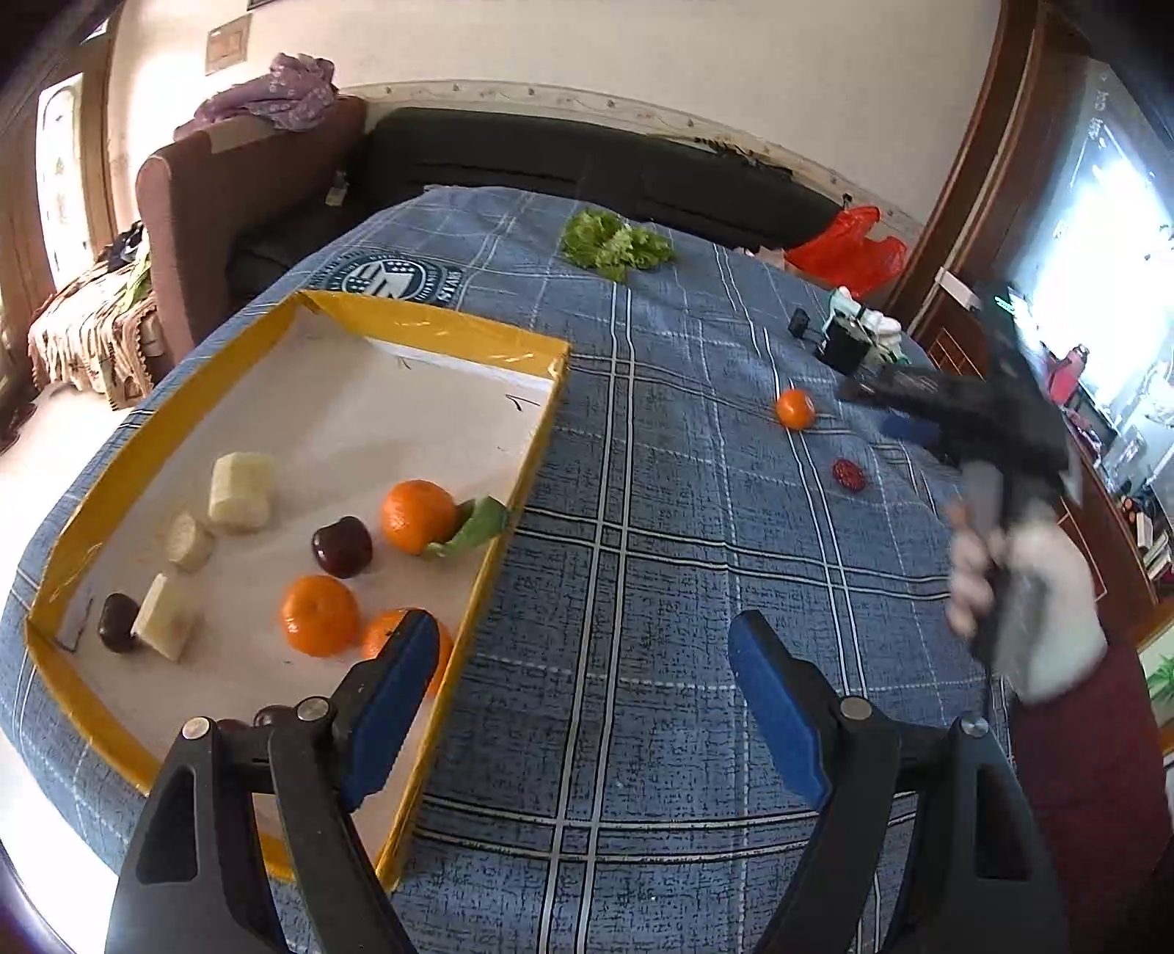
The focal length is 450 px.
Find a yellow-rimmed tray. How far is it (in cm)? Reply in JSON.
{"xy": [365, 395], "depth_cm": 27.3}
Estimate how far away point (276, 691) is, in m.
0.148
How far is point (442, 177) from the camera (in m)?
1.209
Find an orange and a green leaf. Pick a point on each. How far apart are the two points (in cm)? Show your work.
Orange: pixel (320, 610), depth ≈ 15.4 cm
Green leaf: pixel (483, 518), depth ≈ 18.4 cm
Offset in the image plane ≈ 7.3 cm
Depth offset = 18.4 − 15.4 = 3.0 cm
Straight-line distance = √(offset in the image plane² + depth offset²) = √(7.3² + 3.0²) = 7.9 cm
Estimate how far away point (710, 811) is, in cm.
15.7
